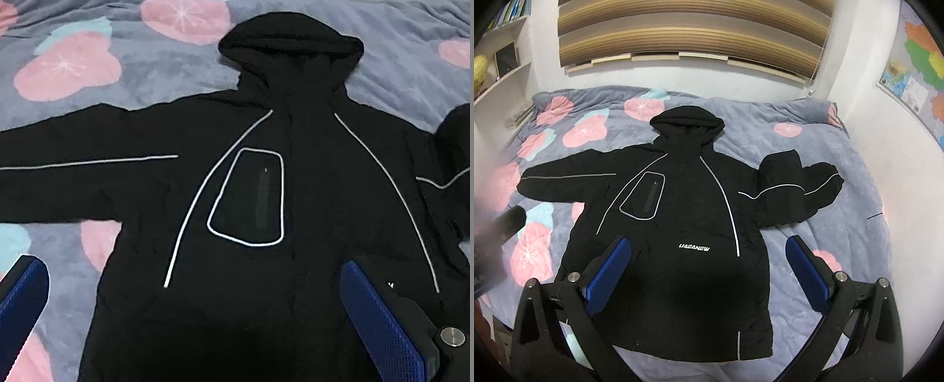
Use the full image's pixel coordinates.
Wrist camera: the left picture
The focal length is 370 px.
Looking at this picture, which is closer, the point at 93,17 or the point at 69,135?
the point at 69,135

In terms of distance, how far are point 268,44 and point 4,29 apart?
2.242 feet

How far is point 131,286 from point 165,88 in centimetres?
39.2

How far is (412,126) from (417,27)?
36.5 cm

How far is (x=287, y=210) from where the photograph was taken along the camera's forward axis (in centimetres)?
53.4

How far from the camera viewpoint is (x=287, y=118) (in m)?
0.64

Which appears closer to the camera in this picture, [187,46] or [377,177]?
[377,177]

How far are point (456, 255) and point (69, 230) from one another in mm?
586

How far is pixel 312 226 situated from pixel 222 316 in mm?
182

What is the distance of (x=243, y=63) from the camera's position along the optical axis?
698 millimetres

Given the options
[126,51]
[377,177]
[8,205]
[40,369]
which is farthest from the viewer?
[126,51]

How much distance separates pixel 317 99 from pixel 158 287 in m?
0.43

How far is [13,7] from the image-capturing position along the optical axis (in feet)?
2.51

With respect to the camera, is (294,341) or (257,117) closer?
(294,341)

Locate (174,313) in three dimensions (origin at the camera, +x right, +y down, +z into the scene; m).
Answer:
(-0.070, 0.151, 0.430)

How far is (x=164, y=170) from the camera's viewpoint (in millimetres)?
559

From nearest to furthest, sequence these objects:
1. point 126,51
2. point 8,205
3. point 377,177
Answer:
point 8,205, point 377,177, point 126,51

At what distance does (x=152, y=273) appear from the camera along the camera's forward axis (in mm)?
460

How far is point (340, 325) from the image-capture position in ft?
1.43

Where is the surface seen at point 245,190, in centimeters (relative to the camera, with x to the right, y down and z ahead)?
(1.6, -0.1, 55.0)

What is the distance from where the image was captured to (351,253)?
499 mm

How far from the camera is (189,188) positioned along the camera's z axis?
0.54 metres

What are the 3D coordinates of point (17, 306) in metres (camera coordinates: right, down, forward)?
(-0.059, 0.034, 0.086)
